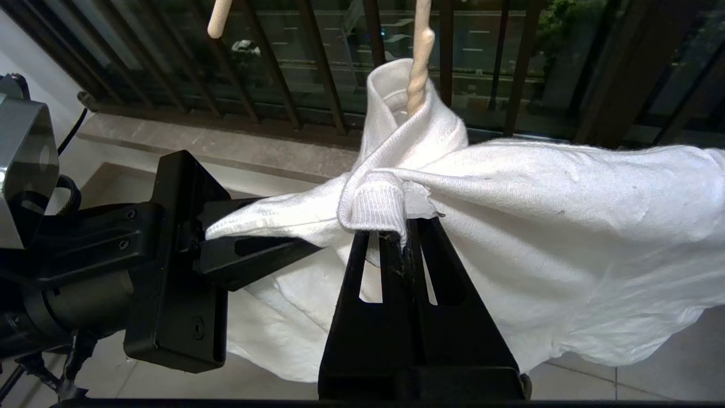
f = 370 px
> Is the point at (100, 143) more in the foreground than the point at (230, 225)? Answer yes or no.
no
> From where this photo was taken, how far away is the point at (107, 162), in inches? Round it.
56 inches
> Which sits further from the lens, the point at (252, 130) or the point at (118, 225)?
the point at (252, 130)
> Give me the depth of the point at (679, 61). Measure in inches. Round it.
22 inches
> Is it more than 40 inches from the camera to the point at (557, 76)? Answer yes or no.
no
